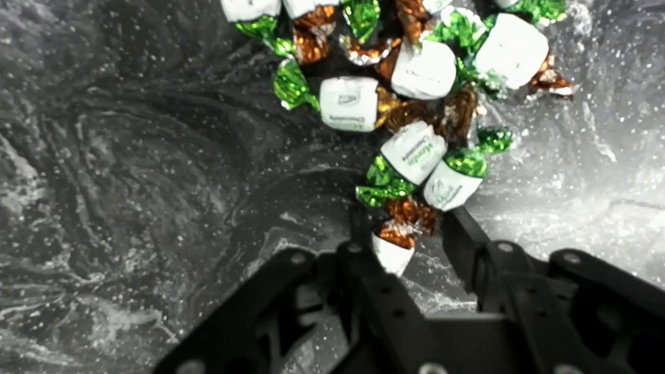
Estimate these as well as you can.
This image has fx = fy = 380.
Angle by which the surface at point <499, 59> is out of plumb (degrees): 79
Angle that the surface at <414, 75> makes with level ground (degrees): 13
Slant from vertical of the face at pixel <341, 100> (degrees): 85
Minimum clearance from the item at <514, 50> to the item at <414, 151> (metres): 0.025
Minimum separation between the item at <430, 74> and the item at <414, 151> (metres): 0.009
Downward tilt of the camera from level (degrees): 67
